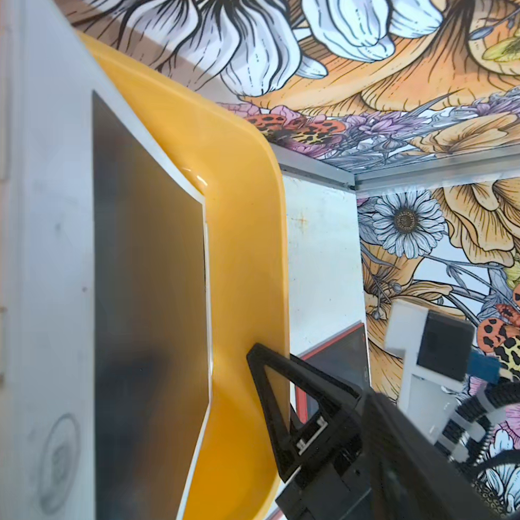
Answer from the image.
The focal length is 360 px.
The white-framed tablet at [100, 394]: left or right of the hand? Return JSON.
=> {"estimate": "left"}
